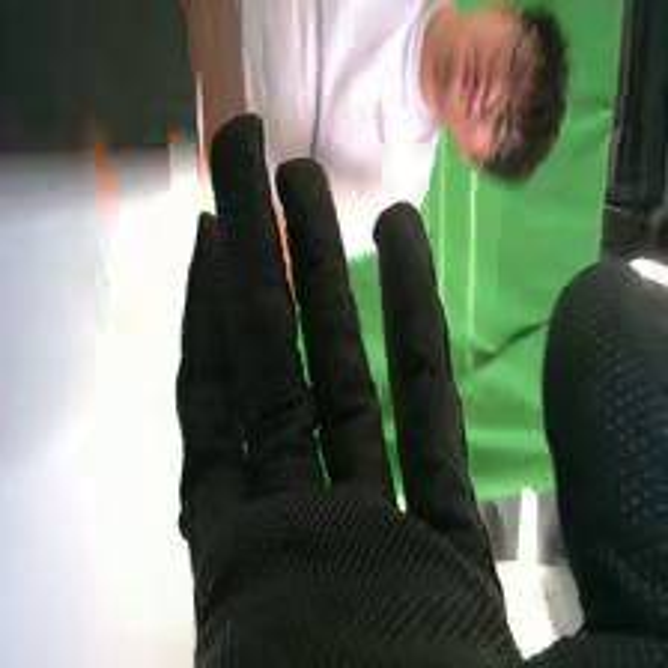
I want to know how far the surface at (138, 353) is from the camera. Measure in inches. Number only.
9.3
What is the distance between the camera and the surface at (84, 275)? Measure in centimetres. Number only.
19.5
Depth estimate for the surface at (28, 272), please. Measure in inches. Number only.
6.4
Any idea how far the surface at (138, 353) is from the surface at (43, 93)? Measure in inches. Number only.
4.0
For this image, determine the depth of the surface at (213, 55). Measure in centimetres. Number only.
34.8
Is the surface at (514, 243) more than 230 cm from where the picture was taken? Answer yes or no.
No.
